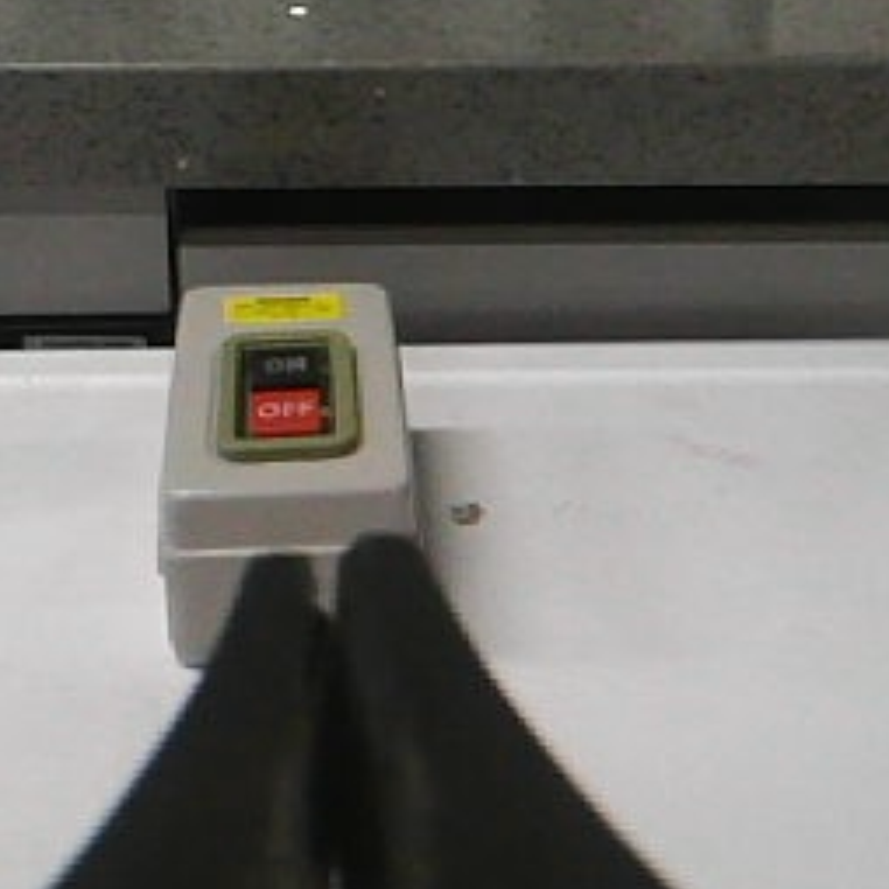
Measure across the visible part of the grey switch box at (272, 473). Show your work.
Actual size ~ 5.7 cm
Endpoints: (163, 477), (411, 469)
Size in the image = sqrt((411 - 163)**2 + (477 - 469)**2) = 248 px
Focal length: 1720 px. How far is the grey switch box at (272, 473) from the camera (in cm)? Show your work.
Depth = focal length * actual size / size in the image = 1720 * 5.7 / 248 = 39.5 cm
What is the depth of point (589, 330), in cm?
56.3
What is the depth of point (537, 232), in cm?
55.0
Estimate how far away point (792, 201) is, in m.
0.554
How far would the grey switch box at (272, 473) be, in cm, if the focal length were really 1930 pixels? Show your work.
Depth = focal length * actual size / size in the image = 1930 * 5.7 / 248 = 44.4 cm
